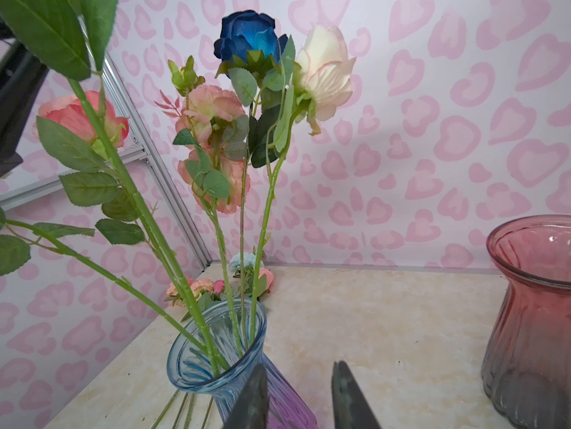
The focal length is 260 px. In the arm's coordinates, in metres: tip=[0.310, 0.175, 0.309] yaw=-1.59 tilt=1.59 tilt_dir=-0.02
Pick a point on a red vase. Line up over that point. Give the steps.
Red vase: pixel (566, 260)
Going straight down, the gripper lands: below the image
Gap right in the image ~ 0.229 m
Gap up in the image ~ 0.140 m
Image right, in the arm's axes = (cos(yaw), sin(yaw)) = (cos(-1.59), sin(-1.59)) = (-0.019, -1.000)
Image up, in the arm's axes = (-sin(yaw), cos(yaw)) = (1.000, -0.019)
Move = gap right * image right + gap up * image up = 0.229 * (-0.019, -1.000) + 0.140 * (1.000, -0.019) = (0.136, -0.232) m
Goal = tip + move = (0.310, 0.175) + (0.136, -0.232) = (0.446, -0.057) m
Length of the move = sqrt(0.136**2 + (-0.232)**2) = 0.269 m
Lined up already (within 0.02 m)? 0.269 >= 0.02, so no
